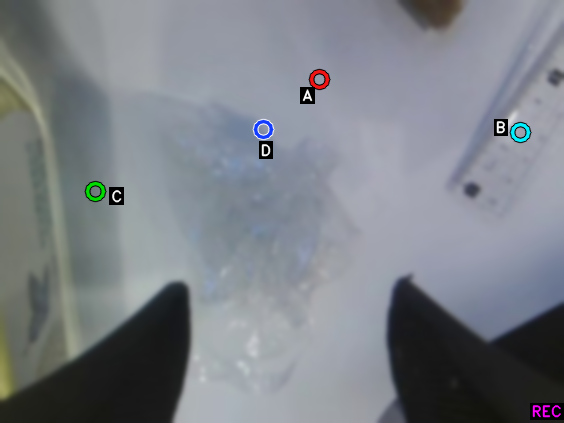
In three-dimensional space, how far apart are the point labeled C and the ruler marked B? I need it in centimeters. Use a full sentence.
The vector from the point labeled C to the ruler marked B has a length of 16.2 centimetres.

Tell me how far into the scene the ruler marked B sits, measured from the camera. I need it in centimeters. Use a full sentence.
In camera coordinates, the ruler marked B has a depth of 17.1 centimetres.

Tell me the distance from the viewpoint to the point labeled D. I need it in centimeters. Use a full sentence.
From the viewpoint of this photo, the point labeled D is 15.7 centimetres away.

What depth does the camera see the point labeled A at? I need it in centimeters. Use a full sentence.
In camera coordinates, the point labeled A has a depth of 15.5 centimetres.

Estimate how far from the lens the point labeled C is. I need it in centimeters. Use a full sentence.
Looking through the camera, the point labeled C is about 15.5 centimetres away.

